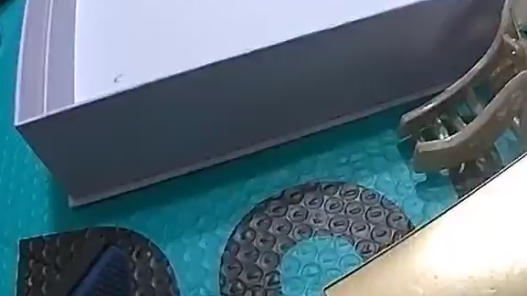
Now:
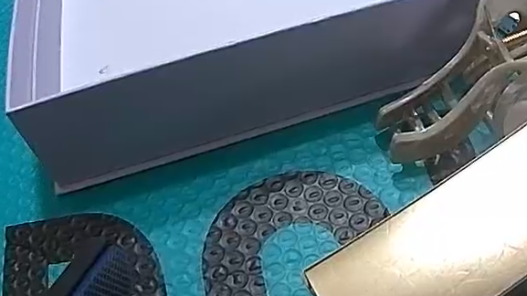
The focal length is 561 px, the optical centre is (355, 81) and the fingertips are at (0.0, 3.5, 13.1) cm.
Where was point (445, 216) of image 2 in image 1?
[471, 229]
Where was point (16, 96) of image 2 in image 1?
[26, 108]
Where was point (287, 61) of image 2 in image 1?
[306, 68]
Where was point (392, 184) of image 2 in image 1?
[415, 194]
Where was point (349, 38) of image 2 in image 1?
[370, 43]
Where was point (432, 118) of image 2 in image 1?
[457, 125]
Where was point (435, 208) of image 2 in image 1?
[460, 221]
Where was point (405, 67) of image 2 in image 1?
[428, 72]
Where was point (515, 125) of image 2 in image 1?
out of view
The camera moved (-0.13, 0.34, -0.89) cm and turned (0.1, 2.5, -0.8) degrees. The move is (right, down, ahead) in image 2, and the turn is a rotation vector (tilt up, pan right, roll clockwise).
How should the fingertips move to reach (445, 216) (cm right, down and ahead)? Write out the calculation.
Match in image 1: (471, 229)
Lens distortion: too large to triangulate
Depth ≈ 17.7 cm
Right of the camera ≈ 2.9 cm
Down from the camera ≈ 4.4 cm
From the fingertips = (right, down, depth) − fingertips = (2.9, 4.4, 17.7) − (0.0, 3.5, 13.1) = (2.9, 0.9, 4.6) cm
Would the fingertips close on that exact spot? no
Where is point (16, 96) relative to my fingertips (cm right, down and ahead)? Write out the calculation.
Match in image 1: (26, 108)
Lens distortion: too large to triangulate
Depth ≈ 20.2 cm
Right of the camera ≈ -14.0 cm
Down from the camera ≈ 0.6 cm
From the fingertips = (right, down, depth) − fingertips = (-14.0, 0.6, 20.2) − (0.0, 3.5, 13.1) = (-14.0, -2.9, 7.1) cm
Would the fingertips close on that exact spot? no
